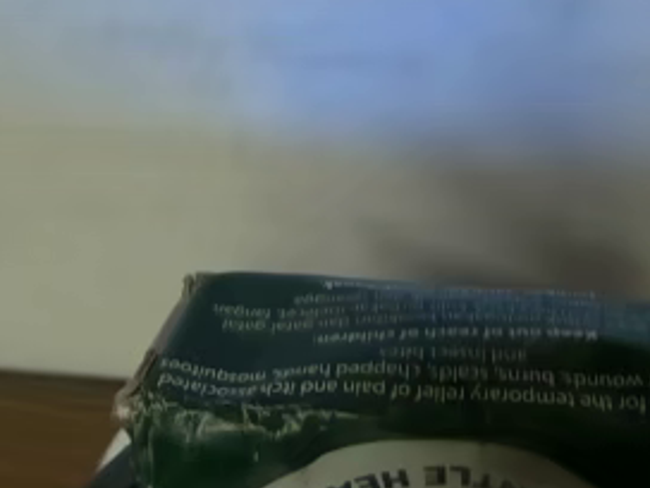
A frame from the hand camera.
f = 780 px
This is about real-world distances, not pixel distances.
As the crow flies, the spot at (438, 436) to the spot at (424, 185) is 11.0 centimetres.
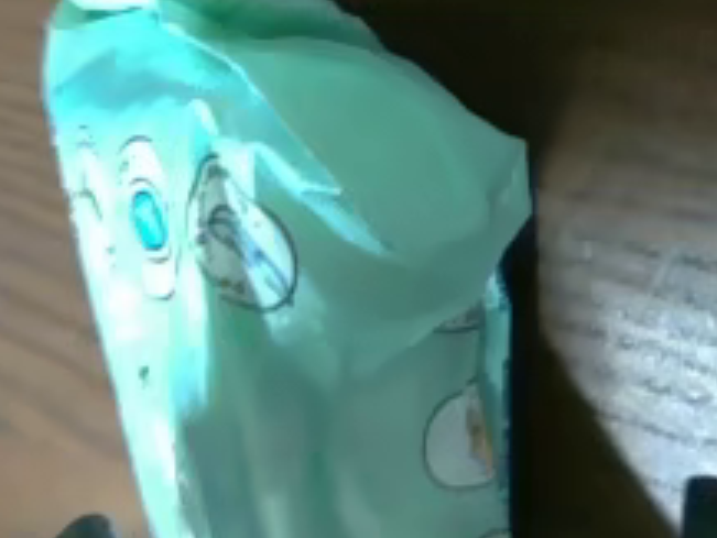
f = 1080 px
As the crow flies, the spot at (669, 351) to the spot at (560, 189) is 2.0 centimetres.
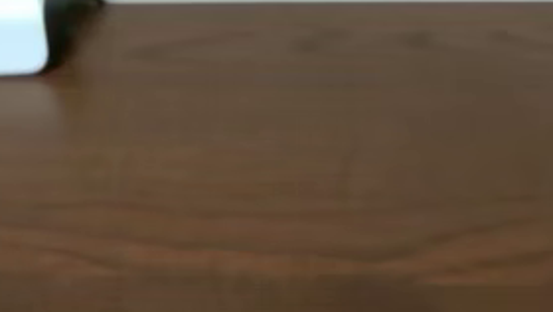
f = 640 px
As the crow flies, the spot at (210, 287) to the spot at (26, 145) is 18.1 centimetres.
